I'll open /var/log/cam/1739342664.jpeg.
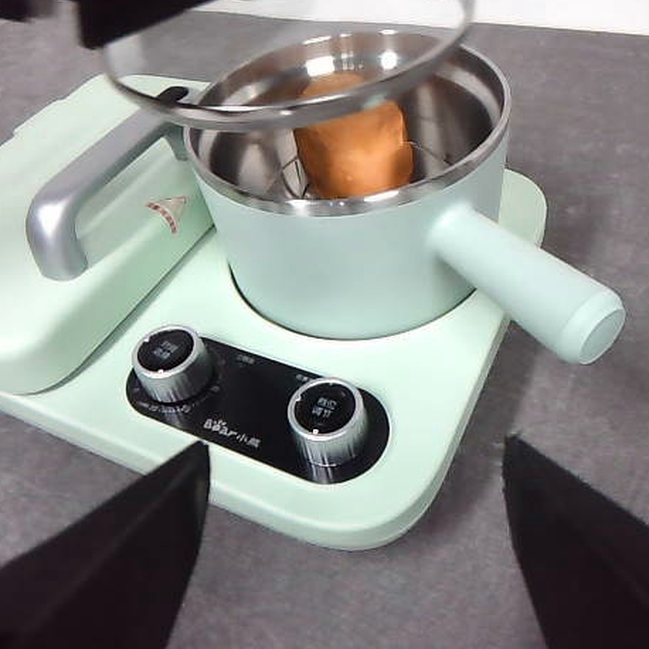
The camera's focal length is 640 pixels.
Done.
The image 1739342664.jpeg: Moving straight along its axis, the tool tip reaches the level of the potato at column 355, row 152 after 7.9in.
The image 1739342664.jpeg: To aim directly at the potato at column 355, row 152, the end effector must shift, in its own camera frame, up.
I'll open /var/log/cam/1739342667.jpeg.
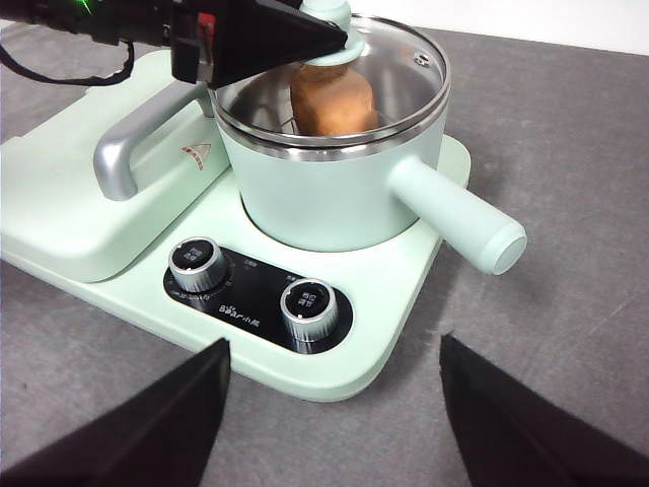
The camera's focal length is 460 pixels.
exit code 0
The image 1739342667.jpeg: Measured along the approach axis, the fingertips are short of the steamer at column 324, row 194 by 6.6in.
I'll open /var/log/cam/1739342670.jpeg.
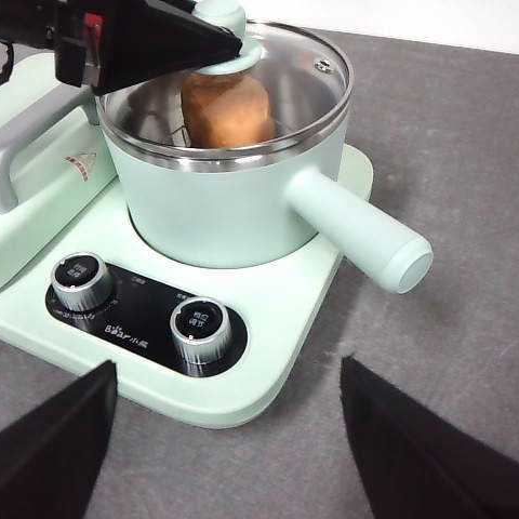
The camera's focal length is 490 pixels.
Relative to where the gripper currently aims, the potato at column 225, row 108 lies 0.0in to the left and 1.9in up.
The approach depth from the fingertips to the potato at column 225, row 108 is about 8.2in.
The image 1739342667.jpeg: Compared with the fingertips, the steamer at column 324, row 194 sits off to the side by 0.2in to the left.
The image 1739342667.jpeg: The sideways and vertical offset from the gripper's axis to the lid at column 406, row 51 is 2.1in to the right and 3.1in up.
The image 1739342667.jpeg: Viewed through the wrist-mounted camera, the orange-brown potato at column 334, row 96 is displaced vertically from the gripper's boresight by 2.1in up.
